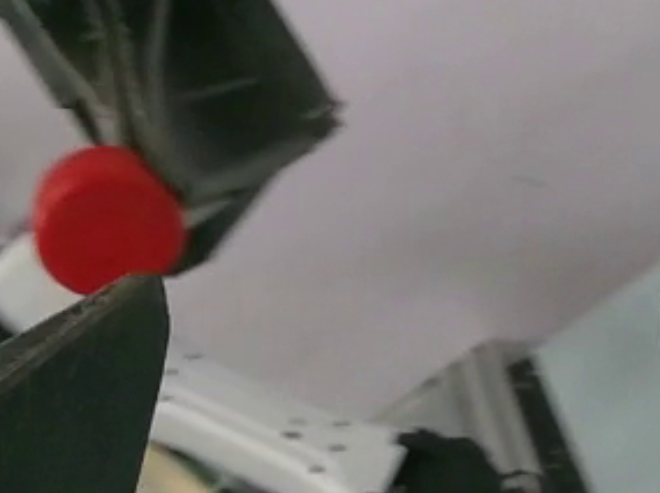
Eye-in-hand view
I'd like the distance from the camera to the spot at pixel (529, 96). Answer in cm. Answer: ~77.2 centimeters
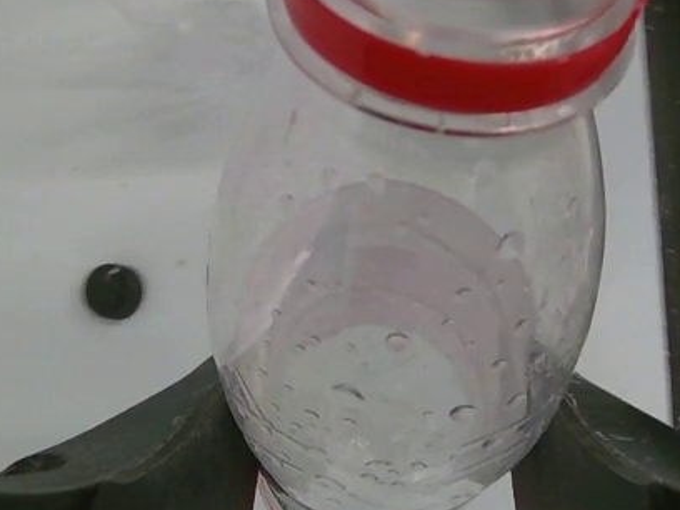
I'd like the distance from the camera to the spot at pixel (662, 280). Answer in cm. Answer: ~30.6 centimeters
